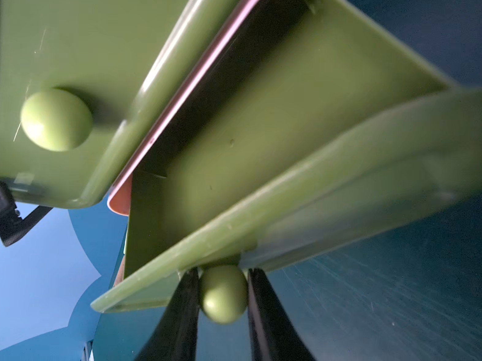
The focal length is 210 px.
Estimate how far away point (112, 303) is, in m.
0.116
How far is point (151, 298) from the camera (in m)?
0.132
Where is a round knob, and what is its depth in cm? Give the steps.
Position in the image: (55, 115)
Edge pixels: (42, 147), (69, 92)
Size in pixels = sqrt((69 - 42)**2 + (147 - 92)**2) = 61 px
Real size ~ 2.2 cm
Distance from the camera = focal length * real size / size in pixels = 210 * 2.2 / 61 = 7.6 cm
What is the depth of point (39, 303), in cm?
51.6
